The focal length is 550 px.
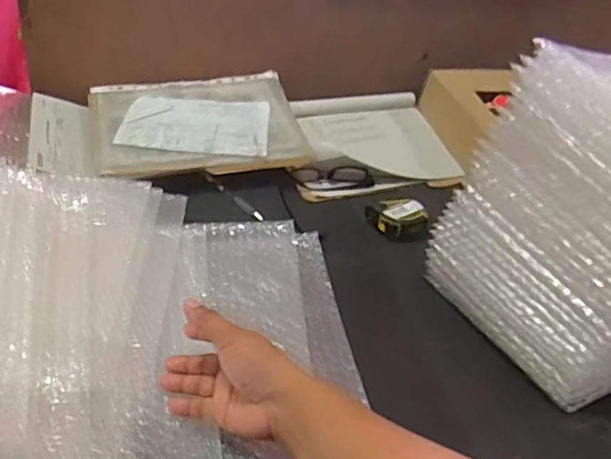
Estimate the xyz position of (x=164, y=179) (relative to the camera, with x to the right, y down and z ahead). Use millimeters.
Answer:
(-195, -69, 735)

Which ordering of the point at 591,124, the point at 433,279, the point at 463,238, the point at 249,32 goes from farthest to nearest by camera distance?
the point at 249,32, the point at 433,279, the point at 463,238, the point at 591,124

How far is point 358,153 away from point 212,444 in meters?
0.51

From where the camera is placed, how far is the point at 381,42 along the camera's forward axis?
1.00 metres

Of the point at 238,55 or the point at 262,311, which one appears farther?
the point at 238,55

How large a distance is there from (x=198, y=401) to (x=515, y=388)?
0.31m

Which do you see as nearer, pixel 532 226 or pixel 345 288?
pixel 532 226

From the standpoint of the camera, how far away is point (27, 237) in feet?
1.56

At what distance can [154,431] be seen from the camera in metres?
0.45

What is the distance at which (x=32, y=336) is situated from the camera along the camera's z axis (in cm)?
41.5

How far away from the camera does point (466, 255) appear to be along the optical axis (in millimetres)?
600

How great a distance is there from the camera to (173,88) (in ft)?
2.86

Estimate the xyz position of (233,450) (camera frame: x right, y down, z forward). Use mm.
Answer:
(-63, 186, 467)

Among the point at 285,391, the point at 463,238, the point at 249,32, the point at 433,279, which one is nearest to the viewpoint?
the point at 285,391

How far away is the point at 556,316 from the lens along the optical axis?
53.8 cm

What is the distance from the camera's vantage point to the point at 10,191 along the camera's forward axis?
495 mm

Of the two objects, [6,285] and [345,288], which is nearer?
[6,285]

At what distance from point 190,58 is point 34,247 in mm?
572

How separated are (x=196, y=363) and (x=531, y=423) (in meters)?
0.30

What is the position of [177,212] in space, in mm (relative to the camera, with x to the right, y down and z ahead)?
(-156, -20, 652)

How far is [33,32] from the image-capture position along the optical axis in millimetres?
784

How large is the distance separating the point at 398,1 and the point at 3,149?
664 mm

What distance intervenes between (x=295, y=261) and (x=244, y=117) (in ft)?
0.94
